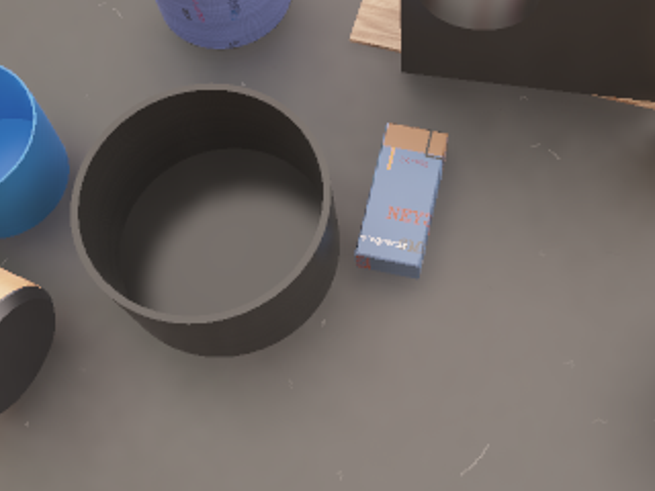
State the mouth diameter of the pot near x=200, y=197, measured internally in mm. Approximately 107 mm
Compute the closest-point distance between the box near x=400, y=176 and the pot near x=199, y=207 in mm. Approximately 9 mm
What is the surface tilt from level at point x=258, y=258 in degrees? Approximately 0°
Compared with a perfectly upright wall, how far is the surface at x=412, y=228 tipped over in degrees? Approximately 90°
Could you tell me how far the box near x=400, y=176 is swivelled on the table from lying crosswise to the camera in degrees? Approximately 76°
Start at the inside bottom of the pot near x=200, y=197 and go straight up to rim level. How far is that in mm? Approximately 59 mm
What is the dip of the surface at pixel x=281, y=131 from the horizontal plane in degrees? Approximately 90°
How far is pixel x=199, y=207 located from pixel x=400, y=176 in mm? Approximately 103 mm
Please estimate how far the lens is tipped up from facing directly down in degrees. Approximately 21°
